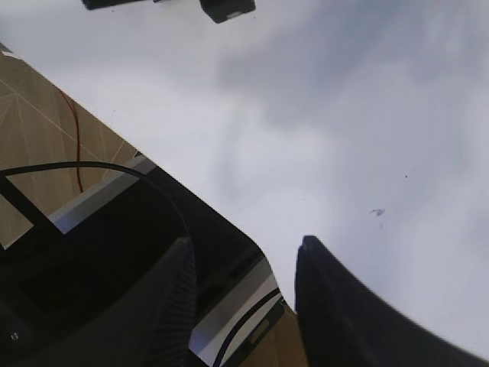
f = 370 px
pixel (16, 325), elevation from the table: 34 millimetres
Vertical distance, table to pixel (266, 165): 0 millimetres
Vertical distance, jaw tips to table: 153 millimetres
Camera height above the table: 267 millimetres
